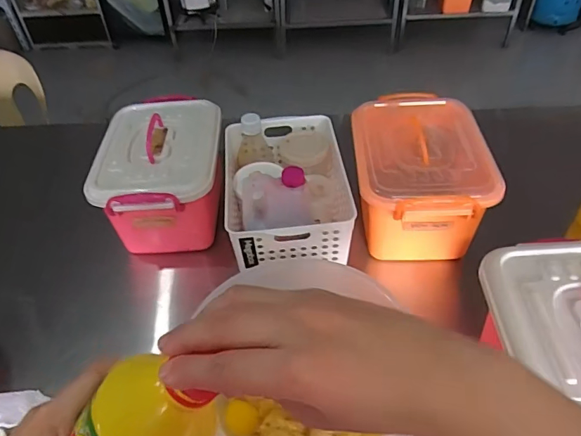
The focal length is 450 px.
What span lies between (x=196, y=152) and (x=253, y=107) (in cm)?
220.8

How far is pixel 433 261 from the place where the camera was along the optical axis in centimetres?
71.6

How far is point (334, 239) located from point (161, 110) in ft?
1.30

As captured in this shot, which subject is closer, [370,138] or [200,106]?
[370,138]

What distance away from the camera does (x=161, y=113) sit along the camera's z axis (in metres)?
0.78

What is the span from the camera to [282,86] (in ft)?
9.43

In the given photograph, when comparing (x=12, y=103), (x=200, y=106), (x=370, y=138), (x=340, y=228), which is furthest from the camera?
(x=12, y=103)

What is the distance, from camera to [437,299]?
747mm

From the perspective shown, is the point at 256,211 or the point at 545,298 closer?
the point at 545,298

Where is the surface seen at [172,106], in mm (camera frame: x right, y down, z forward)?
(-210, -197, 792)

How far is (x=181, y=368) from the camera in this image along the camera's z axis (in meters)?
0.21

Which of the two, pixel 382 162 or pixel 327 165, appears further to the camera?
pixel 327 165

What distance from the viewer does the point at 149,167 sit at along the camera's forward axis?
26.81 inches

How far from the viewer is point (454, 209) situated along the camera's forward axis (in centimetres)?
60.4

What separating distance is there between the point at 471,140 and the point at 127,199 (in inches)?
20.22

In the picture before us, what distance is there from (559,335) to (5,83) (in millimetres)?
1611

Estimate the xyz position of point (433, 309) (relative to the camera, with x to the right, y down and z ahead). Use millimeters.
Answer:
(234, 151, 751)

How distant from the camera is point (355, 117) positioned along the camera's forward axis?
0.75 meters

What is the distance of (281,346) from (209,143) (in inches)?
22.33

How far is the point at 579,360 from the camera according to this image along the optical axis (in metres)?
0.43

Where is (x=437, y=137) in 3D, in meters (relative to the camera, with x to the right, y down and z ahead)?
(0.219, -0.121, 0.689)

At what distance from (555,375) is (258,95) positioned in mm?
2625

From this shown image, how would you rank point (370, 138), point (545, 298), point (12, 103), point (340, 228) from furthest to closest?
point (12, 103), point (370, 138), point (340, 228), point (545, 298)
